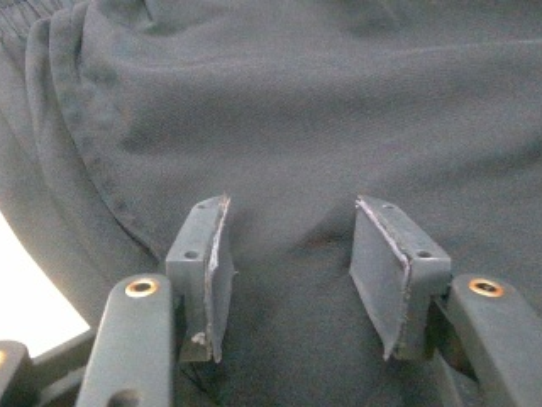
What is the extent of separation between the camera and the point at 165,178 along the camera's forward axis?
0.433 ft

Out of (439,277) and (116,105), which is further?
(116,105)

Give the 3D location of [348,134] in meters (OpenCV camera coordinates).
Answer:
(0.030, -0.027, 0.147)

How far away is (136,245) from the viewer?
11.9cm

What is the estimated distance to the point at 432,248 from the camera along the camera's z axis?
2.93 inches

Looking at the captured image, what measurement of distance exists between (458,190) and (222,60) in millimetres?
110

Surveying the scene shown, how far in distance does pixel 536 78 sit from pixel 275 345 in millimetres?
159

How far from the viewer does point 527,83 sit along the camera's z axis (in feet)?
0.53

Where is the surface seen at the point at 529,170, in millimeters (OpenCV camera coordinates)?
(99, -13, 144)

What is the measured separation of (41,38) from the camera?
167 mm

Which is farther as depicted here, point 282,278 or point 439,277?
point 282,278

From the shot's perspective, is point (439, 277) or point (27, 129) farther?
point (27, 129)

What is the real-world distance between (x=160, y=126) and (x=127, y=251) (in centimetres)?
5.3

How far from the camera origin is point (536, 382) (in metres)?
0.05

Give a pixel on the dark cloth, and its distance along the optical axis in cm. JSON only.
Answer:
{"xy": [373, 109], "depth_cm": 15.2}

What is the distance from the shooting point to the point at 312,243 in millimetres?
121

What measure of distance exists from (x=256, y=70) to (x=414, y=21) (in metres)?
0.08

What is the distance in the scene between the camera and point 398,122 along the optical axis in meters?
0.15
